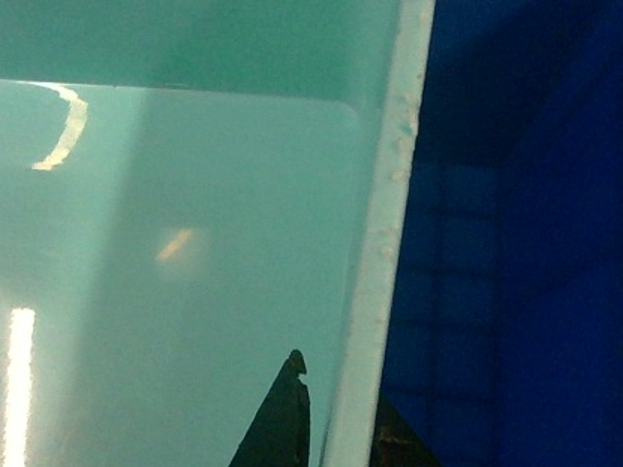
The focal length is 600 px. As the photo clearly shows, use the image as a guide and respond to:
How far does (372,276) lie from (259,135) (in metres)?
0.107

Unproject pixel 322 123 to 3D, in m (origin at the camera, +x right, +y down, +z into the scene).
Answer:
(0.003, -0.031, 0.172)

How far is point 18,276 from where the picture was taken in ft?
0.531

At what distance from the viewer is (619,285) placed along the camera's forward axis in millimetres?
170

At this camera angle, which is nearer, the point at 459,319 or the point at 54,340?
the point at 54,340

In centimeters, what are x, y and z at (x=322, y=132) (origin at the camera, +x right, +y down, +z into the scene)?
(0.3, -2.9, 17.1)

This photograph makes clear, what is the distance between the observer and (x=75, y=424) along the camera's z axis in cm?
15.2

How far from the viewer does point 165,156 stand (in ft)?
0.556

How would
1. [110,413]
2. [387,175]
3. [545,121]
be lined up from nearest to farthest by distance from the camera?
[387,175] → [110,413] → [545,121]

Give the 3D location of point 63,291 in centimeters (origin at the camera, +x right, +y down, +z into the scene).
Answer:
(-6.8, 1.6, 16.1)

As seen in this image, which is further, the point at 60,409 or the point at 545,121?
the point at 545,121

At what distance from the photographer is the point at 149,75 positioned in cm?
17.1

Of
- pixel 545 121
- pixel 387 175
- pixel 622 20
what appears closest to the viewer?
pixel 387 175

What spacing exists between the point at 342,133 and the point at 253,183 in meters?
0.029

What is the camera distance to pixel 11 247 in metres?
0.164

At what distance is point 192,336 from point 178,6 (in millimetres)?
84

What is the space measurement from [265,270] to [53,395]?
0.215 feet

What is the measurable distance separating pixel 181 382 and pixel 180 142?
0.220ft

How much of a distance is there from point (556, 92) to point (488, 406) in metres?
0.137

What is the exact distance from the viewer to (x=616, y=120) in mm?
185

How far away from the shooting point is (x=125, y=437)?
0.151 metres

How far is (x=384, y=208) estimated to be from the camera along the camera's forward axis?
68 mm

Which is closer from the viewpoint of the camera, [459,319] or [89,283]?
[89,283]
